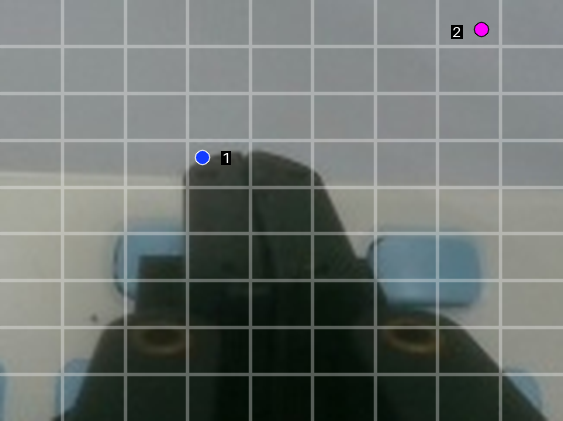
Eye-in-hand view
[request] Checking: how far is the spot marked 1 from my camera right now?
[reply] roughly 16.1 centimetres
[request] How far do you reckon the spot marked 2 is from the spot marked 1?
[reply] roughly 7.5 centimetres
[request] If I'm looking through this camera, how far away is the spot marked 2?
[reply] roughly 18.4 centimetres
